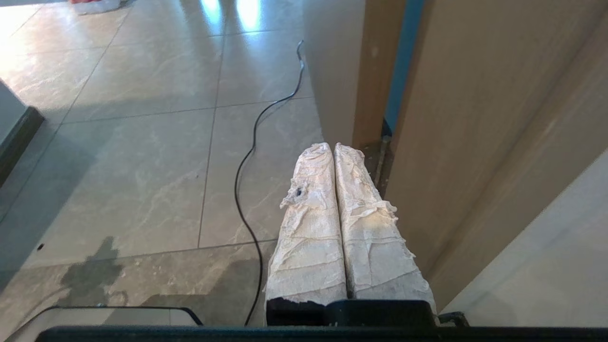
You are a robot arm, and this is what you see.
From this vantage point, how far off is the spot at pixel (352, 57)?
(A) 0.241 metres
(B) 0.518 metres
(B) 0.518 metres
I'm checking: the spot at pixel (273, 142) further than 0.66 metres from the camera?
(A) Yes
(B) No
(A) Yes
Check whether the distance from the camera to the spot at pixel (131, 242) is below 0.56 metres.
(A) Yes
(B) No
(B) No
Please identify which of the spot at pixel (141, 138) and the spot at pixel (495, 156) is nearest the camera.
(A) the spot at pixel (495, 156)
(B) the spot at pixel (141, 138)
(A) the spot at pixel (495, 156)
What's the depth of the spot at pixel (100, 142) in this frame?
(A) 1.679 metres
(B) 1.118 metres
(B) 1.118 metres
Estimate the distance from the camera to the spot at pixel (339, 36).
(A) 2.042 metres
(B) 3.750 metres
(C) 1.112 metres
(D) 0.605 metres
(D) 0.605 metres
